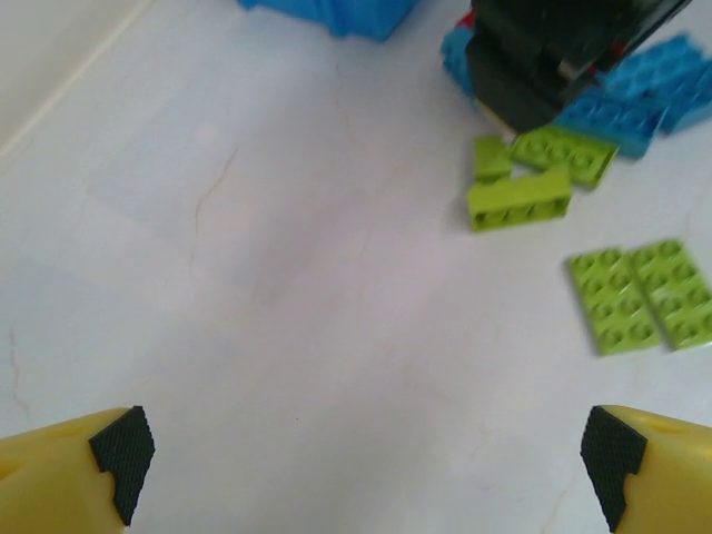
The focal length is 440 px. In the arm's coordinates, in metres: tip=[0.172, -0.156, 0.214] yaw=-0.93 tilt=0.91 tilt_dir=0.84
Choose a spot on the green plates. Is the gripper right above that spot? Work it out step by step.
Green plates: at (646, 295)
Where the gripper would land: (445, 456)
Gap right in the image ≈ 0.129 m
Gap up in the image ≈ 0.086 m
Image right, in the arm's axes = (cos(yaw), sin(yaw)) = (cos(-0.93), sin(-0.93)) = (0.598, -0.802)
Image up, in the arm's axes = (-sin(yaw), cos(yaw)) = (0.802, 0.598)
Move = gap right · image right + gap up · image up = 0.129 · (0.598, -0.802) + 0.086 · (0.802, 0.598) = (0.146, -0.052) m
New position = tip + move = (0.172, -0.156) + (0.146, -0.052) = (0.318, -0.208) m
Length of the move = √(0.146² + (-0.052)²) = 0.155 m
Lined up (within 0.02 m)? 0.155 ≥ 0.02, so no
